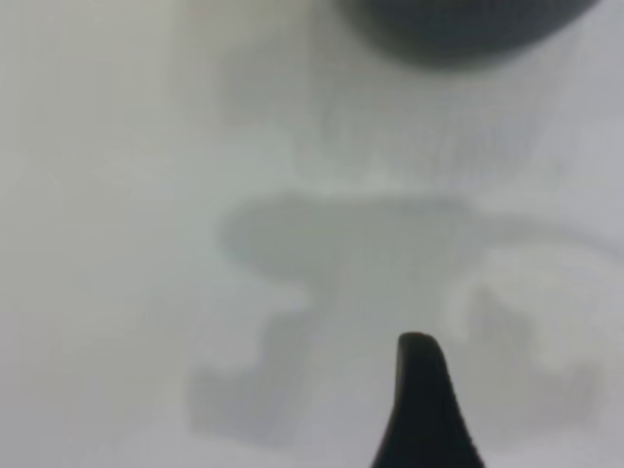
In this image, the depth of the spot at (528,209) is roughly 24.4cm.
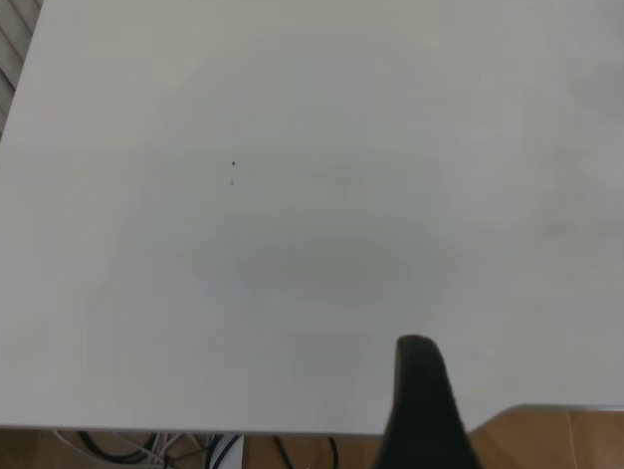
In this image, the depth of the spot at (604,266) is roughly 50.0cm.
